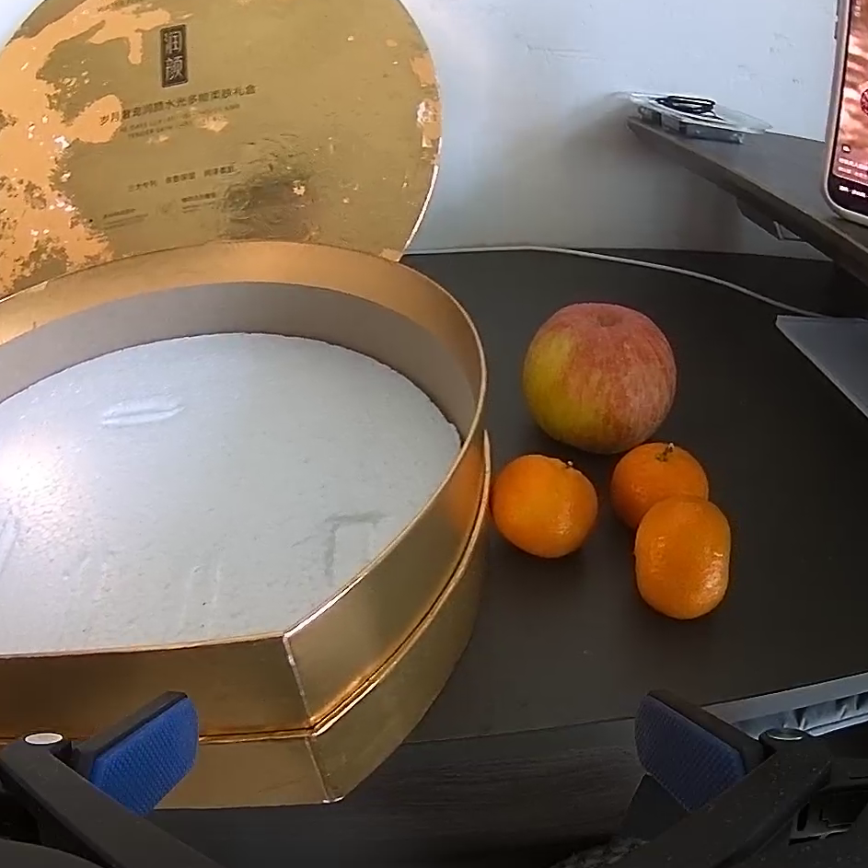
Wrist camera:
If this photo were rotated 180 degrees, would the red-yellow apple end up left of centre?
yes
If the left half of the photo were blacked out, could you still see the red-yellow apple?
yes
